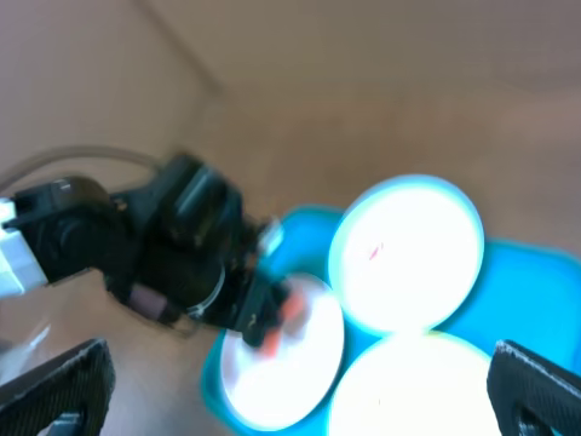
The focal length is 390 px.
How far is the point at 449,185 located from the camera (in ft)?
1.603

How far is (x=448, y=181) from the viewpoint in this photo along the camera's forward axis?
1.621 feet

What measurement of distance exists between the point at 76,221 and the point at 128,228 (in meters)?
0.041

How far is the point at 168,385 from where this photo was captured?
584mm

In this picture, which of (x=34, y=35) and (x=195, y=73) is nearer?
(x=34, y=35)

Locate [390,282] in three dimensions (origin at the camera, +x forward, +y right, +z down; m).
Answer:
(0.458, 0.117, 0.076)

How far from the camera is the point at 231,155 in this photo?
824 mm

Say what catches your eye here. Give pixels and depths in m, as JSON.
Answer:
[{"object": "plates", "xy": [406, 256], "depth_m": 0.462}]

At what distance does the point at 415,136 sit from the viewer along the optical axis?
564 millimetres

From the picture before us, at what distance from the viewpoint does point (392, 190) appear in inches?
19.77

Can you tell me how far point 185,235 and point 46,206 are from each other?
106 millimetres

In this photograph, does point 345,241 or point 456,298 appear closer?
point 456,298

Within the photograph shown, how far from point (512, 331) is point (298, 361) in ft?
0.771

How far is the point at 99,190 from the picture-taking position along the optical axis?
12.15 inches

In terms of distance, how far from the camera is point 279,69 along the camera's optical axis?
81.5 cm

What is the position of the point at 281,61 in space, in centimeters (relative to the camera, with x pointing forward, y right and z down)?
(78.4, -1.7, -31.3)

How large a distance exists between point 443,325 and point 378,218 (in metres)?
0.156

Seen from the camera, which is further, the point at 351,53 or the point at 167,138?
the point at 167,138
